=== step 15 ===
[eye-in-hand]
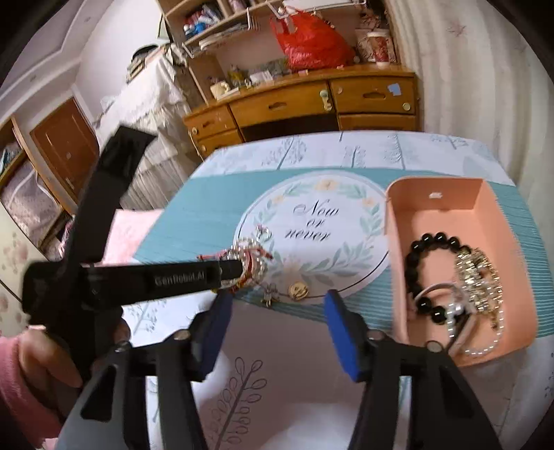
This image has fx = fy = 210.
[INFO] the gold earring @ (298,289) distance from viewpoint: 193 mm
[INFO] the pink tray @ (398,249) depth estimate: 137 mm
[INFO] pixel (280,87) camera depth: 717 mm
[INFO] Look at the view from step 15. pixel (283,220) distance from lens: 265 mm
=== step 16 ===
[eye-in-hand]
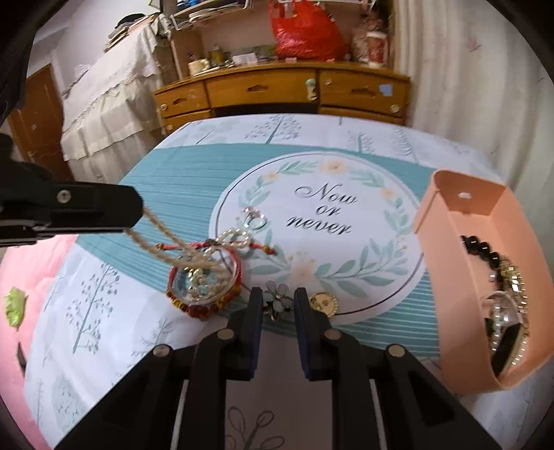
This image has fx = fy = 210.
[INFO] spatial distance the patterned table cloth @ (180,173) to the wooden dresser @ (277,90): 665 mm
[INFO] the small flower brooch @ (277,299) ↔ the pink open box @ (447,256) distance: 117 mm
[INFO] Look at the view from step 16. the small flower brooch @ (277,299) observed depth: 126 mm
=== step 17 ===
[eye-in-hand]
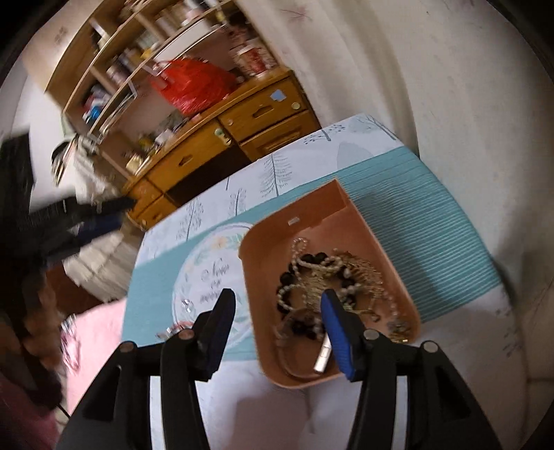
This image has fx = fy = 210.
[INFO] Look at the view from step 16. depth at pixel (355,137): 270 mm
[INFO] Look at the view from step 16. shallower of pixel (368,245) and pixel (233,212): pixel (368,245)
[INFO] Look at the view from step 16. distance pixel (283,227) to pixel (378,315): 100 mm
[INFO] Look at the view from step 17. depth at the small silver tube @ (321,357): 145 mm
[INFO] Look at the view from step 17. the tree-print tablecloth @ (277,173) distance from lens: 361 mm
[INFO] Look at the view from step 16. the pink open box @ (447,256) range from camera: 107 mm
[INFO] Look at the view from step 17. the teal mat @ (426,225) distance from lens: 185 mm
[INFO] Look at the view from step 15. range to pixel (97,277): 69 mm
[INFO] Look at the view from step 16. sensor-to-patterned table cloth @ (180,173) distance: 254 mm
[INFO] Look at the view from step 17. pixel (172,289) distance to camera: 339 mm
